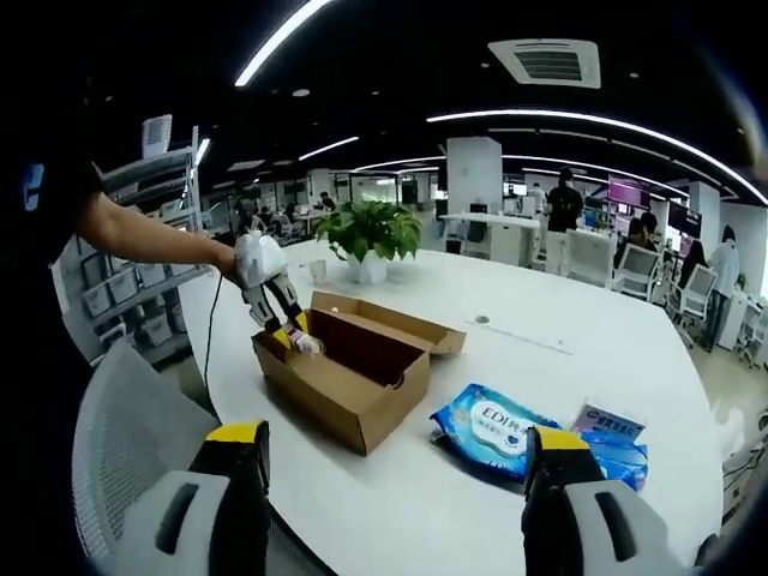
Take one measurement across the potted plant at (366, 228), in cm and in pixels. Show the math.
Actual size ~ 24.1 cm
Edges: (344, 204), (393, 258)
Size in pixels = sqrt((393 - 344)**2 + (258 - 204)**2) = 73 px
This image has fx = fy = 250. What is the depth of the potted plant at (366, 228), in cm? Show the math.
Depth = focal length * actual size / size in pixels = 250 * 24.1 / 73 = 82.5 cm
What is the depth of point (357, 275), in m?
0.91
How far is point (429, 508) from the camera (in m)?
0.23
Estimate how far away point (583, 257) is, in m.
1.71
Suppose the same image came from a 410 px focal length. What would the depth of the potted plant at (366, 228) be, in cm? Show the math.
Depth = focal length * actual size / size in pixels = 410 * 24.1 / 73 = 135.4 cm
